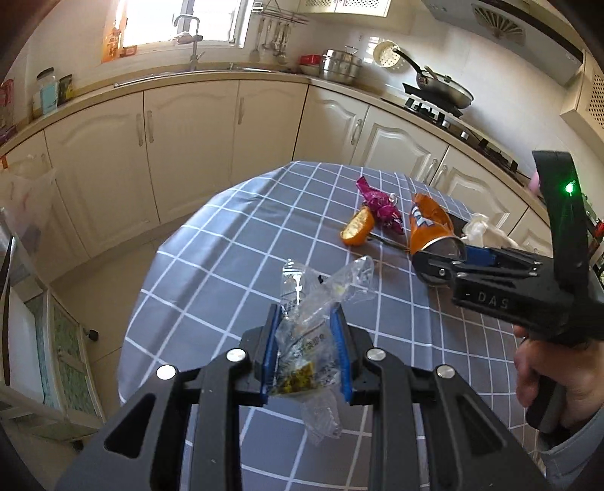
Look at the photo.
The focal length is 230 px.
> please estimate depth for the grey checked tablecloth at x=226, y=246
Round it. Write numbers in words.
Nineteen centimetres.
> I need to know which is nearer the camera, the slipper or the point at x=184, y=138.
Not visible.
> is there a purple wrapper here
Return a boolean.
True
